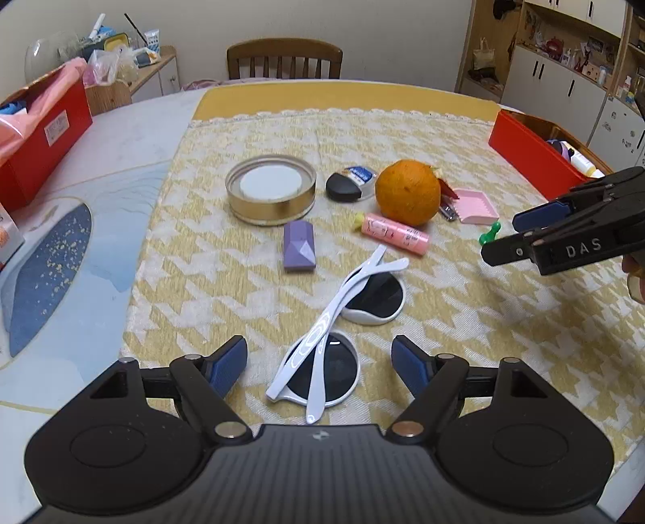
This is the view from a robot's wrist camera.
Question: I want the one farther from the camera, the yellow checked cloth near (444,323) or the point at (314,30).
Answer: The point at (314,30).

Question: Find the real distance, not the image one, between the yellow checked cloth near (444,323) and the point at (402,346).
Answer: Roughly 0.074 m.

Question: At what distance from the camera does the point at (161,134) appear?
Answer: Roughly 0.362 m.

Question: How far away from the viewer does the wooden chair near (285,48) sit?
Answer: Roughly 0.899 m.

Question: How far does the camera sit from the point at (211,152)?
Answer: Roughly 0.317 m.

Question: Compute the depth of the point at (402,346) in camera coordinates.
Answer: Roughly 0.129 m.

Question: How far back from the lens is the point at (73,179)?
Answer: Roughly 0.298 m.

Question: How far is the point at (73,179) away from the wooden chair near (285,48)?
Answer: Roughly 0.943 m.

